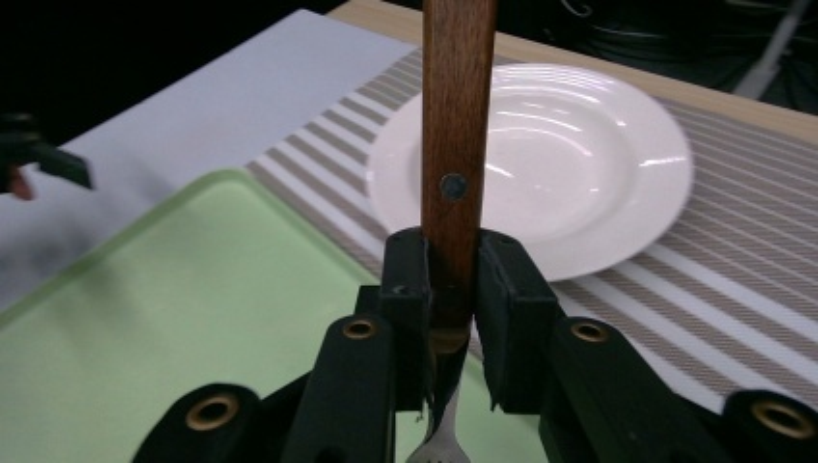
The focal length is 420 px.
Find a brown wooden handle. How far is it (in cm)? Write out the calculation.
Pixel: (458, 20)
Edges: (422, 162), (484, 164)
Size in pixels = √((484 - 422)² + (164 - 162)²) = 62 px
True size ≈ 1.2 cm
Depth = focal length · true size / size in pixels = 420 · 1.2 / 62 = 8.1 cm
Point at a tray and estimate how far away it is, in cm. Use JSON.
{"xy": [199, 303], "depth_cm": 29.6}
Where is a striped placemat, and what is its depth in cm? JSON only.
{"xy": [708, 299], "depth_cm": 23.6}
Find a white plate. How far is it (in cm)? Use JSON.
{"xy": [589, 159], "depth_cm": 30.3}
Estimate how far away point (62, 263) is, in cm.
35.1
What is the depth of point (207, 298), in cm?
29.8
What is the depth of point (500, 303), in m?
0.076
